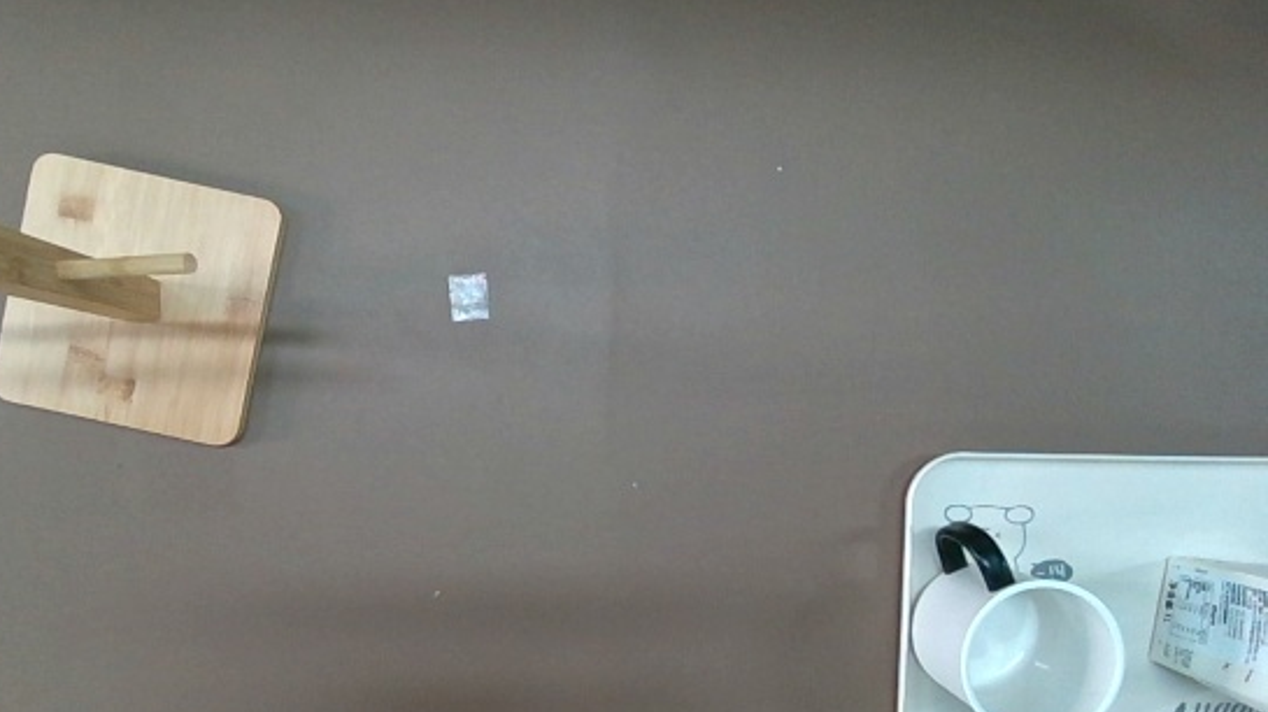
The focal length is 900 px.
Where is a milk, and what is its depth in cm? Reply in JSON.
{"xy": [1213, 629], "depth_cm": 56.3}
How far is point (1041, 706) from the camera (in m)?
0.545
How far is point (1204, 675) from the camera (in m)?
0.556
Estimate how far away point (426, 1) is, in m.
0.572
